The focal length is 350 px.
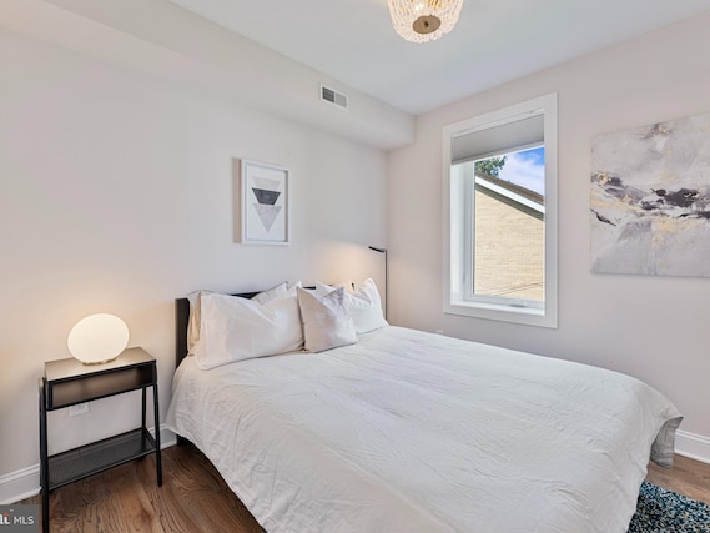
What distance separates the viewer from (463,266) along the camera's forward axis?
11.2ft

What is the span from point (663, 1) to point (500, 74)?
960 millimetres

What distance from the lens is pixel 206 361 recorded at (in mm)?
2010

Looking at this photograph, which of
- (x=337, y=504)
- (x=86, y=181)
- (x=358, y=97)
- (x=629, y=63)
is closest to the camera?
(x=337, y=504)

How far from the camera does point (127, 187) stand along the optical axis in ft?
6.93

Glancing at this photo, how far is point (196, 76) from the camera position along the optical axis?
221 cm

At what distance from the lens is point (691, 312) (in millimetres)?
2147

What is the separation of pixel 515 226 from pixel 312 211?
5.87 ft

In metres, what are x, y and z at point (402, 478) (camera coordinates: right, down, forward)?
(0.14, 0.62, 1.02)

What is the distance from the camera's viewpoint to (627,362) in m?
2.38

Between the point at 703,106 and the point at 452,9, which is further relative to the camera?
the point at 703,106

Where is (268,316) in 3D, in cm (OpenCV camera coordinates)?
(-57, 33, 228)

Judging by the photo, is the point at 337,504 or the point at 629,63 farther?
the point at 629,63

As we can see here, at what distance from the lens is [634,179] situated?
2299 millimetres

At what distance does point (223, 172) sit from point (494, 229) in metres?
2.37

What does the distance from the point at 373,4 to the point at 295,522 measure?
2517 mm

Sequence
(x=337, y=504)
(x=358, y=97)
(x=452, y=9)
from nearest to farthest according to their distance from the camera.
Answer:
(x=337, y=504), (x=452, y=9), (x=358, y=97)

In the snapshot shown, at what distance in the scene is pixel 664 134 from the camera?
219 cm

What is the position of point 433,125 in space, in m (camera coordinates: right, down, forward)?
(0.76, -1.37, 3.38)

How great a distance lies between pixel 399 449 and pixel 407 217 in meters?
2.77

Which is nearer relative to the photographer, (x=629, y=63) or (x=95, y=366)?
(x=95, y=366)

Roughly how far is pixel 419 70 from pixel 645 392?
98.6 inches

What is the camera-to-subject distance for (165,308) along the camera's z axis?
227cm
